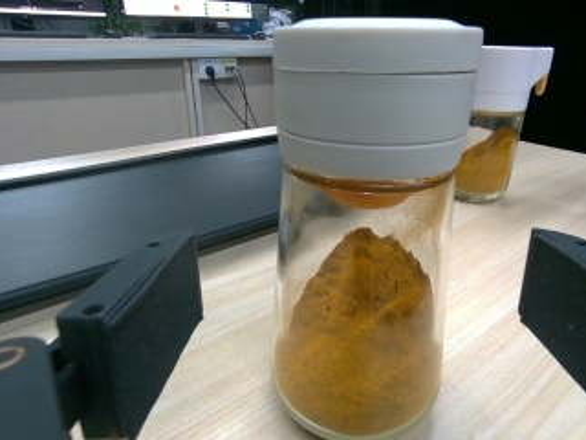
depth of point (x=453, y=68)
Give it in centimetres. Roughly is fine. Around 9 centimetres.
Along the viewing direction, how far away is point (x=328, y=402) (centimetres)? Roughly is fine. About 13 centimetres from the camera.
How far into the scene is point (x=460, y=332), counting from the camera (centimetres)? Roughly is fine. 18 centimetres.
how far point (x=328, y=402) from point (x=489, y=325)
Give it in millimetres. Roughly 107 millimetres.
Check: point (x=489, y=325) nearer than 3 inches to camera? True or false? False
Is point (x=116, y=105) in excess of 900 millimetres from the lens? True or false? True
